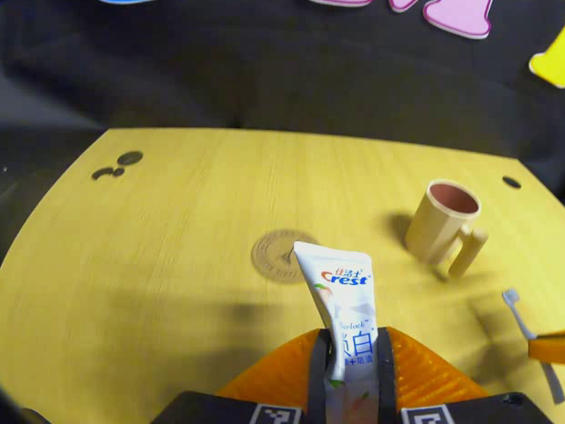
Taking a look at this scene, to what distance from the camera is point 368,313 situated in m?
0.125

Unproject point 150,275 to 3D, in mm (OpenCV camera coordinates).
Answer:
(-169, 87, 331)

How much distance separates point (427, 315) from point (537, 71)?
0.630 m

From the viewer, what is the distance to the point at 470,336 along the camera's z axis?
263 millimetres

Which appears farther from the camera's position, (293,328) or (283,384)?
(293,328)

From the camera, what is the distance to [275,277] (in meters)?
0.341

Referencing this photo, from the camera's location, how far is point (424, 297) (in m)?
0.312

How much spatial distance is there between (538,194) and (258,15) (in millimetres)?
745

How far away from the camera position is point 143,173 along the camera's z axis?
0.484m

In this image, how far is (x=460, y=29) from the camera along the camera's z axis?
354mm

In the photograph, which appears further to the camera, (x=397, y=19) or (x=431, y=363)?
(x=397, y=19)

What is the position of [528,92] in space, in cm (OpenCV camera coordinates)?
(53.4, -31.8, 43.0)

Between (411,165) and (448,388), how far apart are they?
55.0cm

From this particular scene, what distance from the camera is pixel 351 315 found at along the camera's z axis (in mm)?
123

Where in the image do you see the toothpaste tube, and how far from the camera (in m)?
(344, 298), 0.129 m

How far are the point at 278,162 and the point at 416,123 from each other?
12.18 inches

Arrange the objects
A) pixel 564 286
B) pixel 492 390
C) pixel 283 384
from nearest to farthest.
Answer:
pixel 283 384 → pixel 492 390 → pixel 564 286

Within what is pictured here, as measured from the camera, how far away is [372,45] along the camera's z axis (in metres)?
0.416
